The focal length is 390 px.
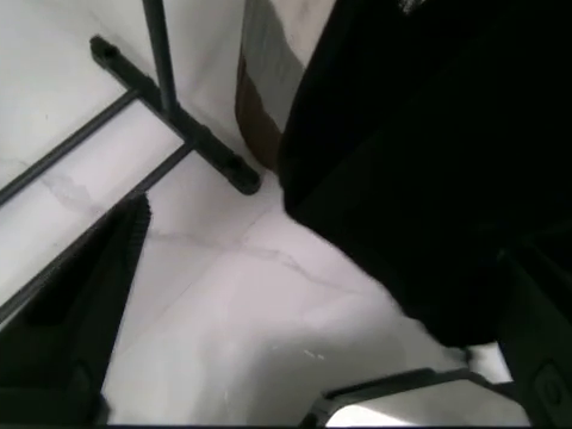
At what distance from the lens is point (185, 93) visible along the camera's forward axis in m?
0.691

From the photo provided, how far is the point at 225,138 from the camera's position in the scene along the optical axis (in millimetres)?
676

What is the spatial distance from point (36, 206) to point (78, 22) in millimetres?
365

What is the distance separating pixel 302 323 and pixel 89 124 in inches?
18.78

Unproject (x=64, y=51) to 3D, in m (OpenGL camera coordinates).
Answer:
(-0.397, 0.292, -0.668)

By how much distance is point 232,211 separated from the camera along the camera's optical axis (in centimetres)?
63.9

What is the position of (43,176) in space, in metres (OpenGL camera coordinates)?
(-0.386, 0.060, -0.591)

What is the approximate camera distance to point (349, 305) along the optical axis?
0.629 metres

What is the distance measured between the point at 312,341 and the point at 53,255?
1.363 ft

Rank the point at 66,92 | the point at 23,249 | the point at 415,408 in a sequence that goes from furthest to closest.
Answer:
1. the point at 66,92
2. the point at 23,249
3. the point at 415,408

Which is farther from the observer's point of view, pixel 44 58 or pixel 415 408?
pixel 44 58

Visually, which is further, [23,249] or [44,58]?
[44,58]

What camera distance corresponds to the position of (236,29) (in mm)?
754

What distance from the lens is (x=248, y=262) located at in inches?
24.30

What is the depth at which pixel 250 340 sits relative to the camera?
1.910 feet

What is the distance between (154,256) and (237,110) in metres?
0.280

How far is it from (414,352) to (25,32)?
0.867m

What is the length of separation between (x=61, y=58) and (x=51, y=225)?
31.0 cm

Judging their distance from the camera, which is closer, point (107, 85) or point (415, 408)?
point (415, 408)

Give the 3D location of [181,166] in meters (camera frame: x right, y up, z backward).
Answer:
(-0.177, 0.081, -0.644)

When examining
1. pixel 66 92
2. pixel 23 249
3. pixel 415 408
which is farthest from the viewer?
pixel 66 92

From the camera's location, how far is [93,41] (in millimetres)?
654

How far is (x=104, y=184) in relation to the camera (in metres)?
0.608
